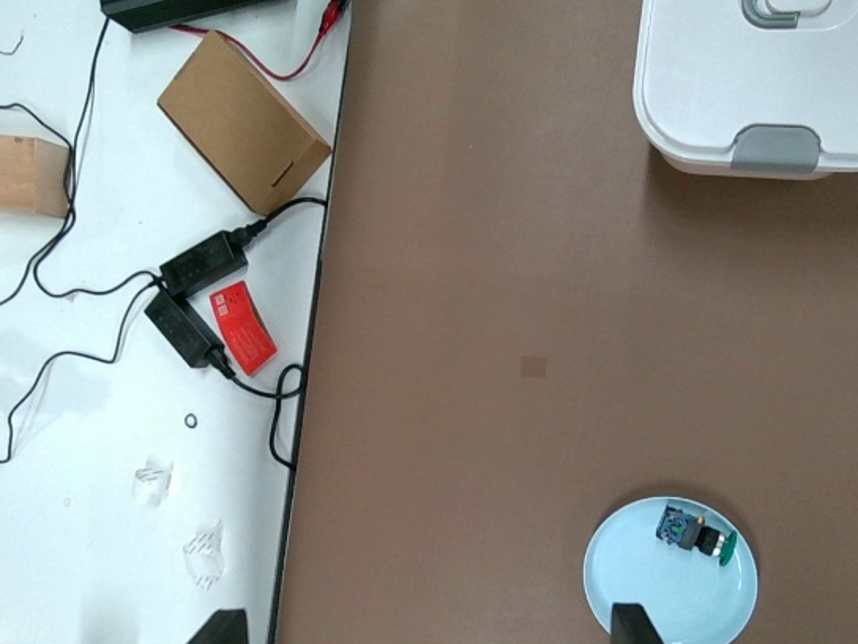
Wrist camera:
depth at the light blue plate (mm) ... 675
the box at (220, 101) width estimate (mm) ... 117
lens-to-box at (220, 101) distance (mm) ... 712
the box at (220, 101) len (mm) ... 190
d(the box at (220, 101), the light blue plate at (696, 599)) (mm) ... 789
